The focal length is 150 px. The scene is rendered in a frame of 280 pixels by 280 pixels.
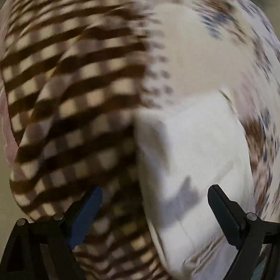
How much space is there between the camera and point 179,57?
148 millimetres

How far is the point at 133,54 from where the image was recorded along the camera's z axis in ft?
0.423

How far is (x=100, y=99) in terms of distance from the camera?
121 mm

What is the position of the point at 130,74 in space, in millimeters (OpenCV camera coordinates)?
(-10, -61, 129)

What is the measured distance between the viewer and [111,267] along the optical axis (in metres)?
0.123

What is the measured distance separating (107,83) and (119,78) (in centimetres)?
1.2

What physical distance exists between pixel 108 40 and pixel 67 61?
1.75 inches

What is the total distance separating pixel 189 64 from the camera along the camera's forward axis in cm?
15.3

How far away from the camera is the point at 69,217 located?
0.231ft

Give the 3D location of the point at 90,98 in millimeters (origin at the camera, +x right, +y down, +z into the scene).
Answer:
(-43, -35, 118)

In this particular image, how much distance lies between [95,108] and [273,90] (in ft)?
1.394

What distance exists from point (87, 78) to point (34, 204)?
12.2cm

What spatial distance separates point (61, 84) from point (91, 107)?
0.035m

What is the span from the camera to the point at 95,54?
0.378ft

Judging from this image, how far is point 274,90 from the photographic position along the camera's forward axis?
259mm

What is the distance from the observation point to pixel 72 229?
0.064 m

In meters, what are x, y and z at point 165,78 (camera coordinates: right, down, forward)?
(0.026, -0.063, 0.142)
